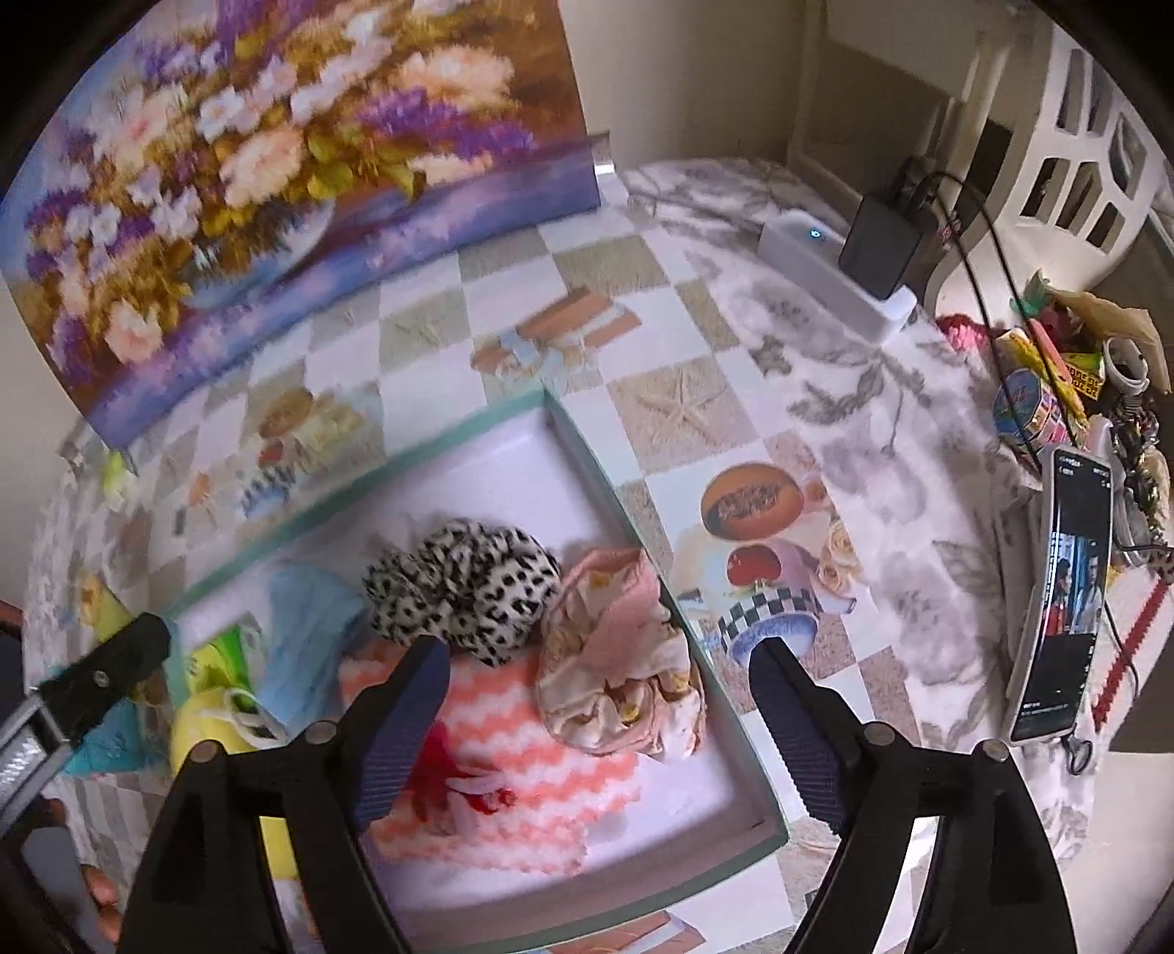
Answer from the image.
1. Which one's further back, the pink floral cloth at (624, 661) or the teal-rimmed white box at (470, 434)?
The teal-rimmed white box.
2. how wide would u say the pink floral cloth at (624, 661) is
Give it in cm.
5.7 cm.
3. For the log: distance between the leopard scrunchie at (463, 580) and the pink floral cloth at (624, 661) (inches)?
2.8 in.
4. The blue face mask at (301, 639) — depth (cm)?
17.3 cm.
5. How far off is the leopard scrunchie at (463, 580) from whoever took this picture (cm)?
17.3 cm.
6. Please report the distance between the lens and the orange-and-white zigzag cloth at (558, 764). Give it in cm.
15.9 cm.
